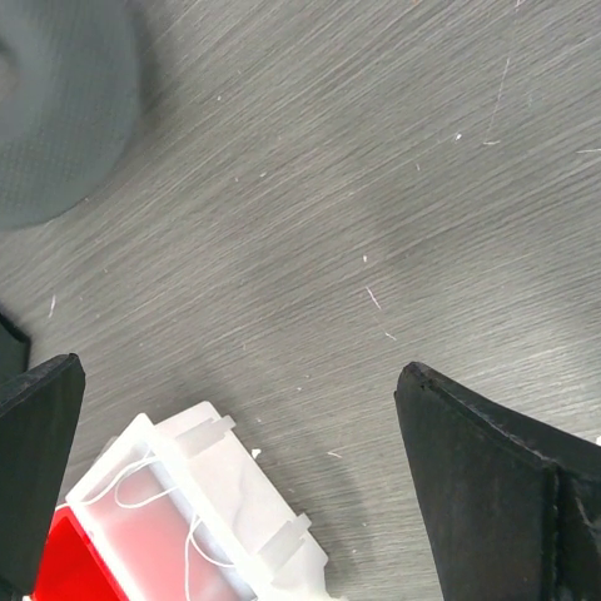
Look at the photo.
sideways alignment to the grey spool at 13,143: left: 14.6 cm
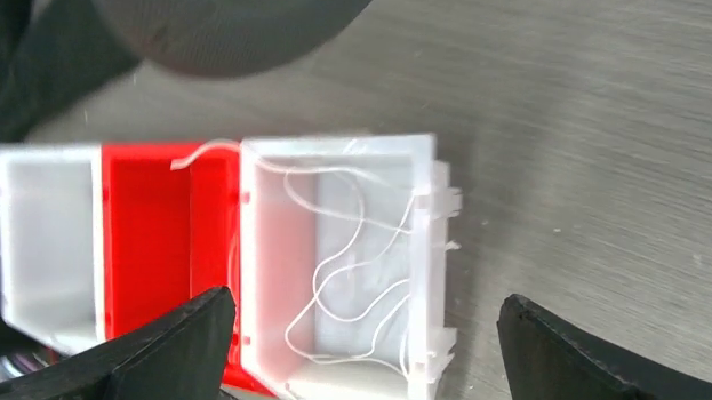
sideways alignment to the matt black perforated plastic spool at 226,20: left: 7.8 cm
